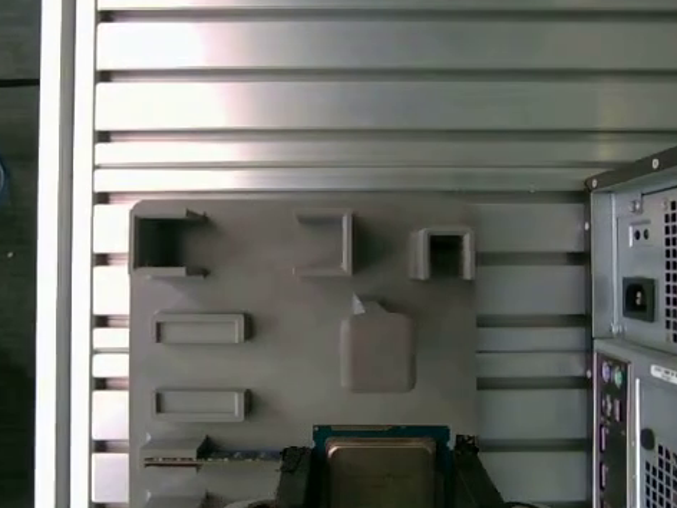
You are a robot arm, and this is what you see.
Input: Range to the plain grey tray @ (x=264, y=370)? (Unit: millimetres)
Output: I'd say 358 mm.
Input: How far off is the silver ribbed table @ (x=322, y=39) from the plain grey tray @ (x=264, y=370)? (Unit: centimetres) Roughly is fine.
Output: I get 22 cm.
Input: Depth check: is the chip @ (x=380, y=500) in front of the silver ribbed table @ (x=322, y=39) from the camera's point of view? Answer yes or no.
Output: Yes.
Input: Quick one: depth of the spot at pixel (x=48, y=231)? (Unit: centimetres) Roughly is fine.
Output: Approximately 37 cm.
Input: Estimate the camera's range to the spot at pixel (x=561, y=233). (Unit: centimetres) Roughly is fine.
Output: 36 cm, roughly.
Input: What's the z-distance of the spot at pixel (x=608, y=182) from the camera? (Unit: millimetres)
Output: Roughly 327 mm from the viewpoint.
